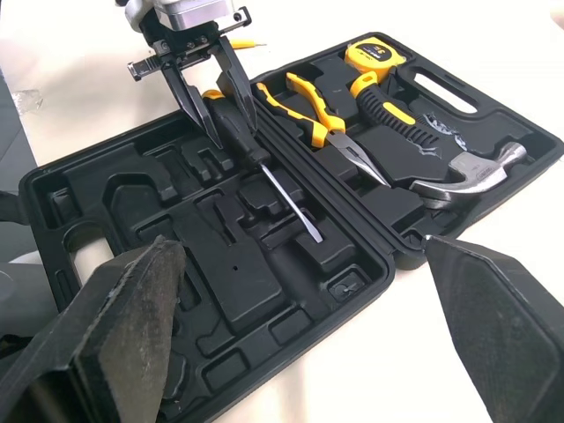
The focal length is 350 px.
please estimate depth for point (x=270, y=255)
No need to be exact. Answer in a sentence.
From the lens, point (x=270, y=255) is about 10 inches away.
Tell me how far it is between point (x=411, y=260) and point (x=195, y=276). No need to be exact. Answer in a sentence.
Point (x=411, y=260) and point (x=195, y=276) are 6 inches apart.
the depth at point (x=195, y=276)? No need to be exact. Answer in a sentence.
Looking through the camera, point (x=195, y=276) is about 9 inches away.
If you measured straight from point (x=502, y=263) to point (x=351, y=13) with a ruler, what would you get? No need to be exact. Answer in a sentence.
Between point (x=502, y=263) and point (x=351, y=13), the distance is 20 inches.
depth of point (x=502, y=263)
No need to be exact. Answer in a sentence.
In camera coordinates, point (x=502, y=263) has a depth of 3 inches.
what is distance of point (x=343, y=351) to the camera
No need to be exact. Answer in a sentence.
From where the picture was taken, point (x=343, y=351) is about 9 inches away.
